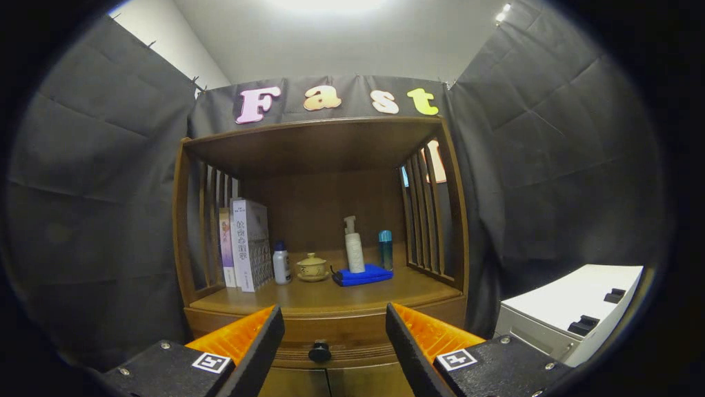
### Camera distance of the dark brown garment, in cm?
I can't see the dark brown garment here.

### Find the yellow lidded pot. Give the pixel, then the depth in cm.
(312, 268), 55.5 cm

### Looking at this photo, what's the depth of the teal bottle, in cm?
Approximately 61.2 cm.

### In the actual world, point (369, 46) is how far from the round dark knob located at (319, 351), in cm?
Approximately 259.0 cm.

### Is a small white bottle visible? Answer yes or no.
Yes.

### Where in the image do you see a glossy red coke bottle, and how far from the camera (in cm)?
I don't see the glossy red coke bottle anywhere in the frame.

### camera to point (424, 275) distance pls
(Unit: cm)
Approximately 54.2 cm.

